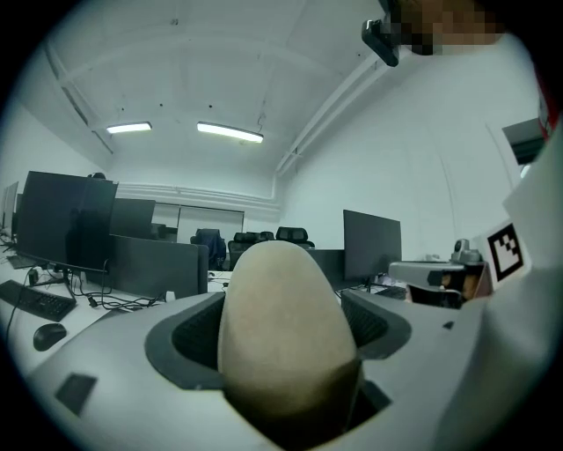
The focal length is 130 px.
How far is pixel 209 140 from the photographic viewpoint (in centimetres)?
254.7

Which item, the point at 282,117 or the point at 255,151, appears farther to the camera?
the point at 255,151

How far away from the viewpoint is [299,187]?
2.78m

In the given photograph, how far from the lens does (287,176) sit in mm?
3401

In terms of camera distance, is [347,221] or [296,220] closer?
[347,221]

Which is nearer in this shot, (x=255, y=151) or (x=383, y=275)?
(x=383, y=275)

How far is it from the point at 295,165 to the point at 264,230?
1836mm

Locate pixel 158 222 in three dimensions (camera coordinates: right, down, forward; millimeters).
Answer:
(-3133, -70, 2665)

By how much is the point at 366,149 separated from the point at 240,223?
10.097 ft

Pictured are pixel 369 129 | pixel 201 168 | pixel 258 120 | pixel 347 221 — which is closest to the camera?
pixel 347 221

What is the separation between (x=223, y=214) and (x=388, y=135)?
139.42 inches

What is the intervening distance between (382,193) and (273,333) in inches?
60.96

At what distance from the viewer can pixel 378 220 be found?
28.79 inches

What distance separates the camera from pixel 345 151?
5.375ft

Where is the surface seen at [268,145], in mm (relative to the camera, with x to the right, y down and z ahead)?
(-308, -1842, 2806)

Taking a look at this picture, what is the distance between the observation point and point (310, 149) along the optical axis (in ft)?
8.21

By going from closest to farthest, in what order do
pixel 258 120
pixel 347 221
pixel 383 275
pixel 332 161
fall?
pixel 347 221 → pixel 383 275 → pixel 332 161 → pixel 258 120

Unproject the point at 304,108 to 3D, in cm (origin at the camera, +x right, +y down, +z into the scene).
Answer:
(39.9, -204.4, 187.6)

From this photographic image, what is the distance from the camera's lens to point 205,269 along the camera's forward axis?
19.21 inches

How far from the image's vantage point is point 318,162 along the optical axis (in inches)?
86.66

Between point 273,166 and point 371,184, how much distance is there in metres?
2.79

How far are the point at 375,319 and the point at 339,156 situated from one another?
2.15 meters

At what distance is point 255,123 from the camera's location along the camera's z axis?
88.24 inches
